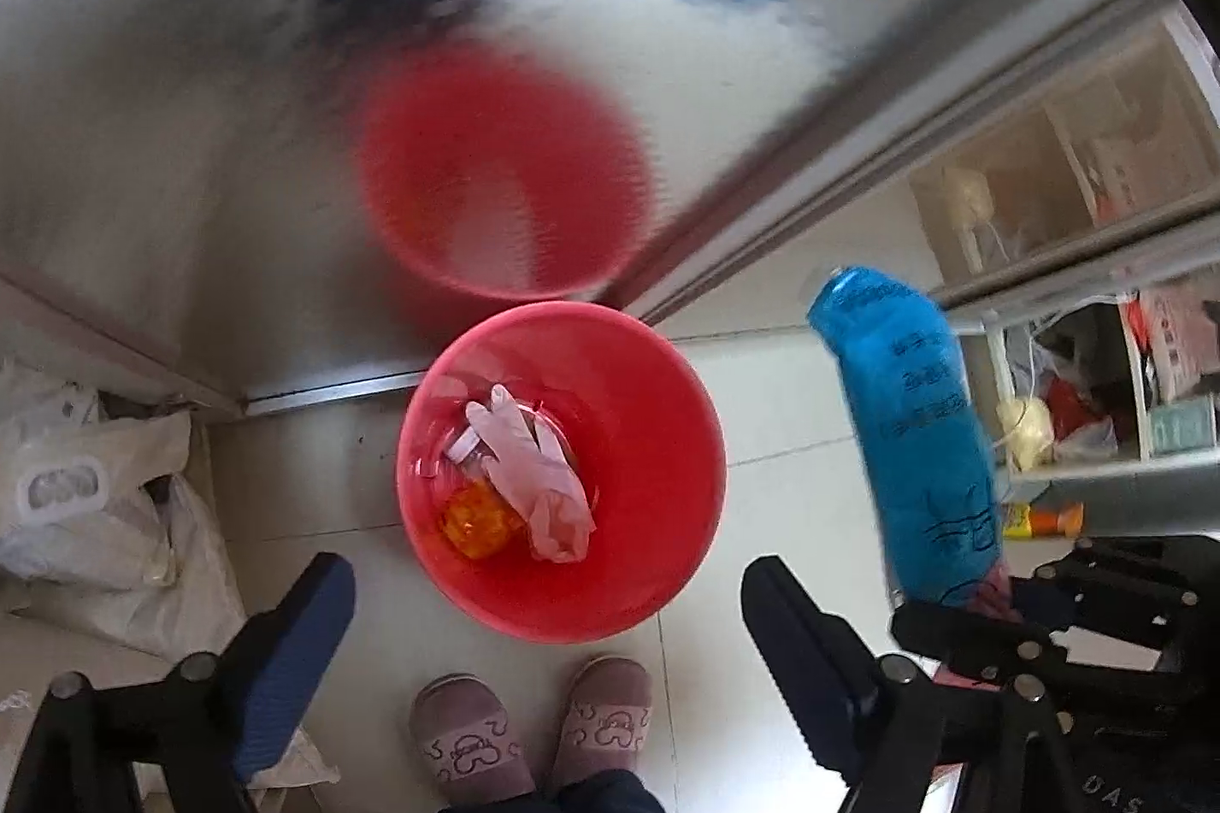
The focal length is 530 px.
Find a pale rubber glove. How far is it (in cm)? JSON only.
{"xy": [527, 455], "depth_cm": 44.6}
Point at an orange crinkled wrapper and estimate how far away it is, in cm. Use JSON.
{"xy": [471, 517], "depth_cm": 41.5}
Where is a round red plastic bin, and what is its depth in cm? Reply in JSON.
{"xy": [672, 455], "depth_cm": 37.6}
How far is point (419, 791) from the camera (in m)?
0.46
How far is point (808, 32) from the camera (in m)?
0.10
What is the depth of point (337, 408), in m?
0.49
